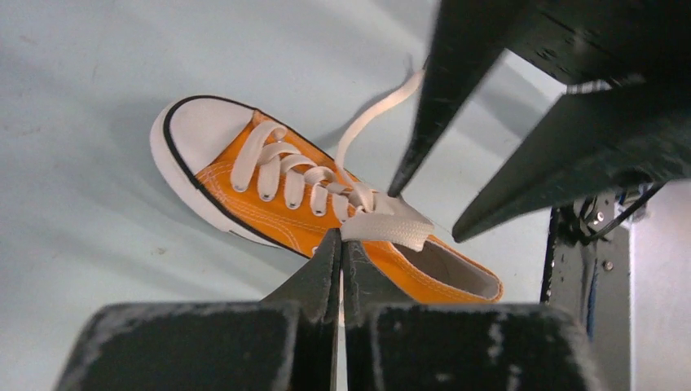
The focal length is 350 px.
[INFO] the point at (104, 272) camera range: 8 in.
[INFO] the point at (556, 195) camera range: 5 in.
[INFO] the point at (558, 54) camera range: 5 in.
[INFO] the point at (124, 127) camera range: 9 in.
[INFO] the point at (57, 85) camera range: 9 in.
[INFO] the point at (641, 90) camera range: 4 in.
